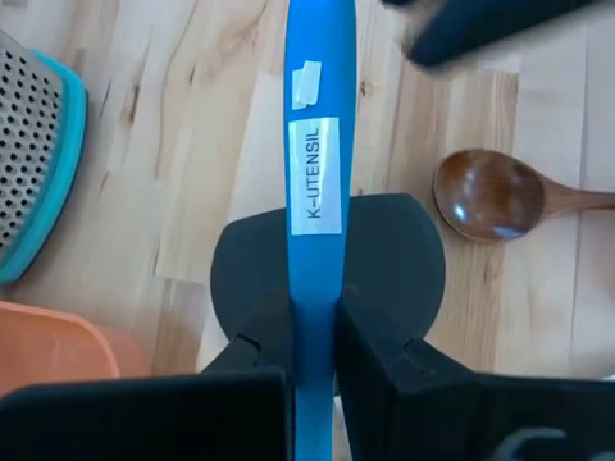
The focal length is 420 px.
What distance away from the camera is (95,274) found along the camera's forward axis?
25.4 centimetres

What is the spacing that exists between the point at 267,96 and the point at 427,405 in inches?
10.09

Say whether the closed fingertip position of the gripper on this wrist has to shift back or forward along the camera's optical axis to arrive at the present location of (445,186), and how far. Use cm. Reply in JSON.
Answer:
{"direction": "forward", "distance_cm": 13.7}

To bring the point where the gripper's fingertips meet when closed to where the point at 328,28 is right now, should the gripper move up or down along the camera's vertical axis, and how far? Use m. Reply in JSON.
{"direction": "up", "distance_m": 0.066}

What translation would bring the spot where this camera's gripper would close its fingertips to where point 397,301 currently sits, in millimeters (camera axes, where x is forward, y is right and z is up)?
(131, 48, -21)

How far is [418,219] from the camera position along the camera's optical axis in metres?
0.231

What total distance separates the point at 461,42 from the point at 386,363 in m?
0.062

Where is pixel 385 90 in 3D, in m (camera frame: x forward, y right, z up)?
(0.284, 0.052, 0.095)

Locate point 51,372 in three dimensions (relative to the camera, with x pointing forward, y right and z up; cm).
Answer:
(23.2, -15.1, -8.4)

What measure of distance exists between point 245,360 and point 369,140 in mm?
231

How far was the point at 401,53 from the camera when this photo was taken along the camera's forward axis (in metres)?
0.290

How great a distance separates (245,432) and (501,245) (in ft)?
0.861

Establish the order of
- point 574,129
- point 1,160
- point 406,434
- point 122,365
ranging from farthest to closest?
1. point 574,129
2. point 1,160
3. point 122,365
4. point 406,434

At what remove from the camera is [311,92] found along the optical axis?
0.095m

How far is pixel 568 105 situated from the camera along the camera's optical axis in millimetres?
285

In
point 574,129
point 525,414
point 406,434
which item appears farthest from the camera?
point 574,129

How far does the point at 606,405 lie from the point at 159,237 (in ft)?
0.833

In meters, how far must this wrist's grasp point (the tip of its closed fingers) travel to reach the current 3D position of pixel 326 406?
0.025

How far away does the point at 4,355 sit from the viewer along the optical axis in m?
0.232

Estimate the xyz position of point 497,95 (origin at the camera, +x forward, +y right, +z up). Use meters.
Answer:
(0.286, 0.127, 0.090)

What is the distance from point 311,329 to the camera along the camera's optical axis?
97 millimetres

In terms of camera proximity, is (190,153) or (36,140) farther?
(190,153)

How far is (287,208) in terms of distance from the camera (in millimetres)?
97

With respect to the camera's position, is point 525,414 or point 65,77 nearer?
point 525,414

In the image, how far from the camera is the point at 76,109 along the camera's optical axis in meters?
0.251

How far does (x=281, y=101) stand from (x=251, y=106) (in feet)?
0.066
